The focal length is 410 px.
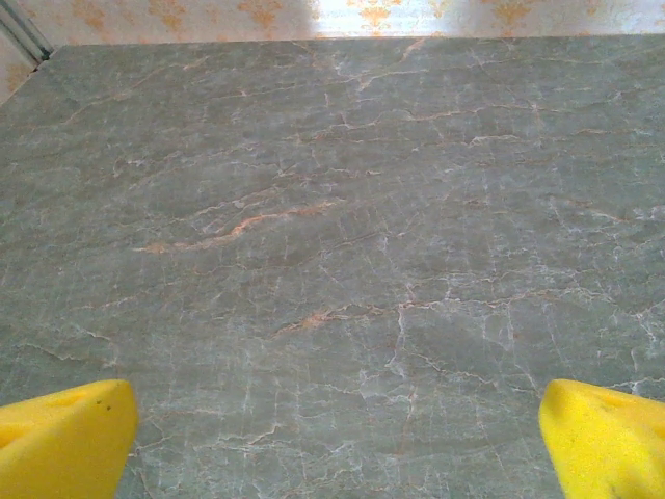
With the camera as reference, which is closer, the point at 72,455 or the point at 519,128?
the point at 72,455

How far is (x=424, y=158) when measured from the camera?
1.150 ft

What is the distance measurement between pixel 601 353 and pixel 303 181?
0.838 ft

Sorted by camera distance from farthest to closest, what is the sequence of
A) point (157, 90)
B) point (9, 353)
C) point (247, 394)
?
point (157, 90) > point (9, 353) > point (247, 394)

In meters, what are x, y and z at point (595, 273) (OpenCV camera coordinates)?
(0.171, 0.018, 0.266)

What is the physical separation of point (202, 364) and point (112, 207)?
8.10 inches

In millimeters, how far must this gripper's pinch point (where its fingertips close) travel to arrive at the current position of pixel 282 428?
181

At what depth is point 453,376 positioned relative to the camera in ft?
0.82

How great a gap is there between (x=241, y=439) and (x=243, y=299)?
0.10 metres

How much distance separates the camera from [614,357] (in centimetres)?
23.7

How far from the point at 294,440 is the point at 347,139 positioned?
0.26m

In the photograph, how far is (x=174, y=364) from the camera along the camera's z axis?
0.29 meters

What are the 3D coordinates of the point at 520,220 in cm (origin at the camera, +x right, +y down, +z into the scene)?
(13.5, -1.9, 29.9)

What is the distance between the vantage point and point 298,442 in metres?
0.25

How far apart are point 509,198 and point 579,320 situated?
0.341 ft

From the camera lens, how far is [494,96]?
1.231ft

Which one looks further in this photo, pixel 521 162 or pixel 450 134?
pixel 450 134

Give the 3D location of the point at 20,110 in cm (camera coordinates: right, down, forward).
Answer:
(-42.4, -18.1, 53.9)

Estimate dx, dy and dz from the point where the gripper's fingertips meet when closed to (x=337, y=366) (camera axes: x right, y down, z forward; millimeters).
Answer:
(0, 44, 174)

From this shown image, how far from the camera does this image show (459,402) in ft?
0.79

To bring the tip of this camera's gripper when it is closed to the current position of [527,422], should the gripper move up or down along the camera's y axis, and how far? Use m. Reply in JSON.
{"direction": "down", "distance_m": 0.065}

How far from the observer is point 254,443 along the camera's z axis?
0.825 ft

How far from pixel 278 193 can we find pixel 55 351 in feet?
0.72

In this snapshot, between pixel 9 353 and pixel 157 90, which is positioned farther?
pixel 157 90

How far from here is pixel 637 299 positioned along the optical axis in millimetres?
252

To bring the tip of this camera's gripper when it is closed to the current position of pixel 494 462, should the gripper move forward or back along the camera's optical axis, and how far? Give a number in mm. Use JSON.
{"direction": "forward", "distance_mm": 128}

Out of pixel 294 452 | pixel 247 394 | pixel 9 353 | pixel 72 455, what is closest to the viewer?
pixel 72 455
